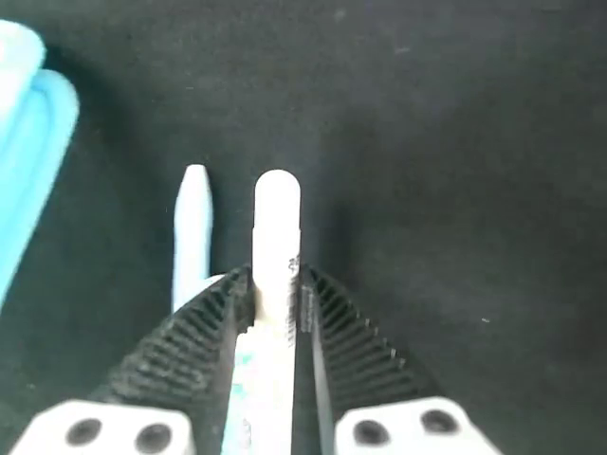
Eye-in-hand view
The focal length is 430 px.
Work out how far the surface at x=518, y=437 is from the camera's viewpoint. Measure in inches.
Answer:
6.6 in
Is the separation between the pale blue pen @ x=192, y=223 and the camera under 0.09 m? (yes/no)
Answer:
No
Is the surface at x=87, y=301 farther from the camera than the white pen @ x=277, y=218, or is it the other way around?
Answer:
The surface at x=87, y=301
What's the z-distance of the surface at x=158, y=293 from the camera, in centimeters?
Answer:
15.9 cm
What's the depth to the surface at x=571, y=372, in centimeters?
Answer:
15.7 cm
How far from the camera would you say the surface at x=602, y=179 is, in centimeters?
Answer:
13.6 cm
